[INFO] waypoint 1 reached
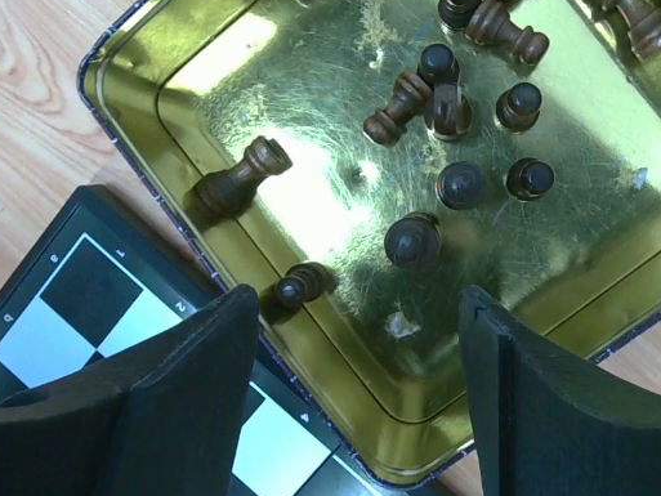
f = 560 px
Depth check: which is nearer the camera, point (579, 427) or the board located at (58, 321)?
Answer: It looks like point (579, 427) is nearer.
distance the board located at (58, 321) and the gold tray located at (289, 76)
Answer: Just about 133 millimeters.
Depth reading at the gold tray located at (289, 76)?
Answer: It's 217 millimeters away.
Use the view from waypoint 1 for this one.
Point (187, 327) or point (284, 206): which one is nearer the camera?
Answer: It's point (187, 327).
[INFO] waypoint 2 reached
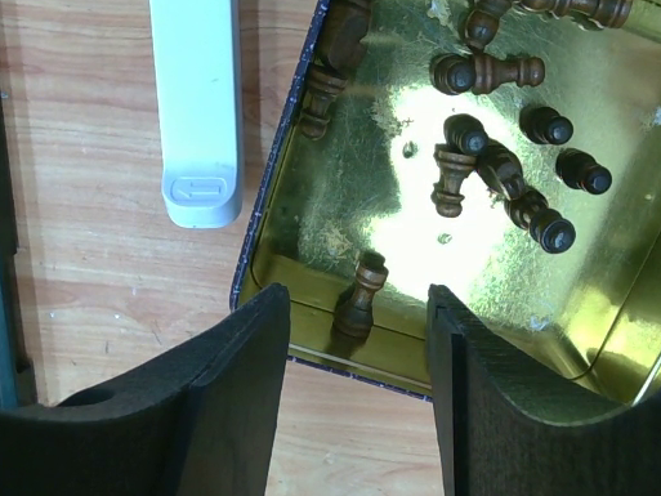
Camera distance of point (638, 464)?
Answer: Its depth is about 34 millimeters.
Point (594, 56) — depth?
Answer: Depth: 214 millimeters.
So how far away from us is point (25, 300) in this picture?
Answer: Around 264 millimeters.
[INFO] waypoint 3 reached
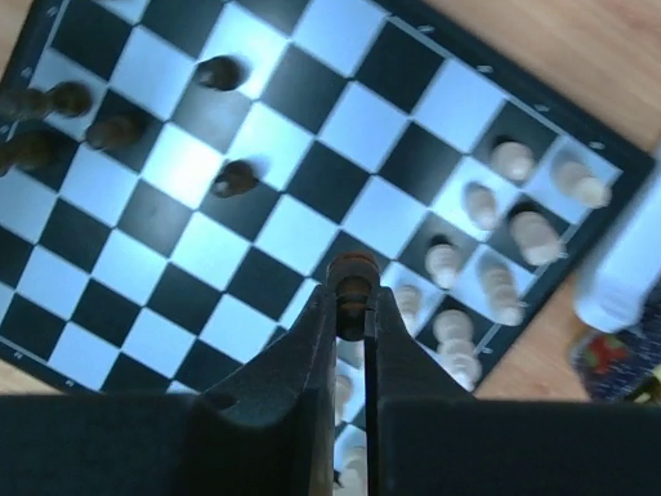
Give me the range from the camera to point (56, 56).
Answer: Depth: 265 millimeters.
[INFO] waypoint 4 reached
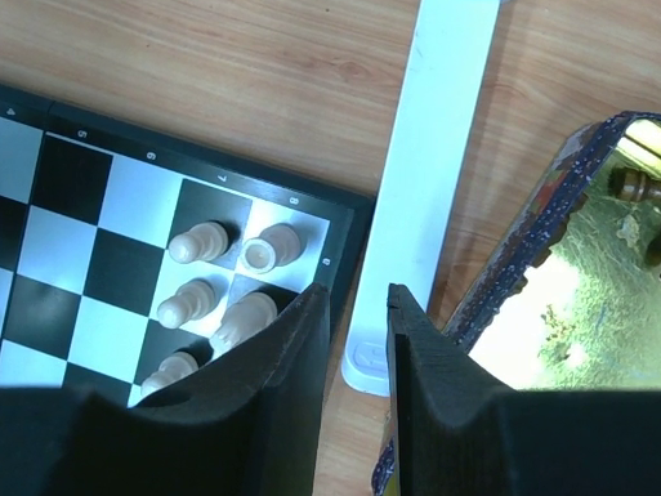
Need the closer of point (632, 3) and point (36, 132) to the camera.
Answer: It looks like point (632, 3) is nearer.
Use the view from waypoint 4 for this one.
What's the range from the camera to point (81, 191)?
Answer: Close to 244 millimeters.
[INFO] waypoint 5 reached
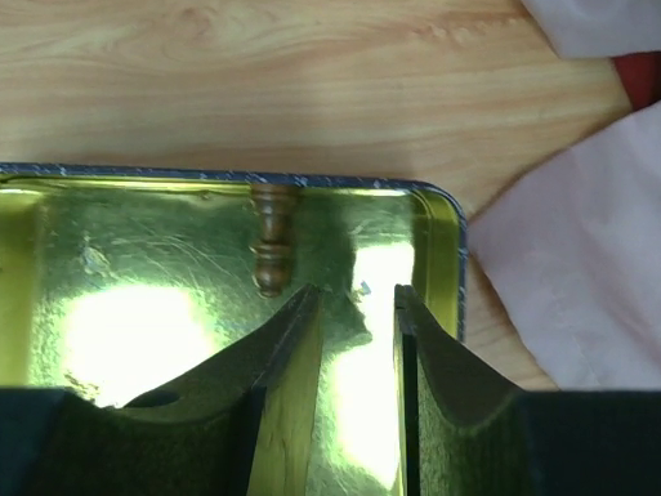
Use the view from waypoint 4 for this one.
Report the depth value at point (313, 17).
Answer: Its depth is about 230 millimeters.
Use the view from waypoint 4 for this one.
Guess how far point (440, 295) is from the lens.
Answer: 238 millimeters or so.
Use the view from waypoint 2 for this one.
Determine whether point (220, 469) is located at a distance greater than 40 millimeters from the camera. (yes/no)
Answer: Yes
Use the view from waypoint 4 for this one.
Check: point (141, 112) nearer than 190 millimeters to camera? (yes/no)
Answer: No
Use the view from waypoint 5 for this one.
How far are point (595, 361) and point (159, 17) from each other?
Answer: Roughly 211 millimeters in a straight line.
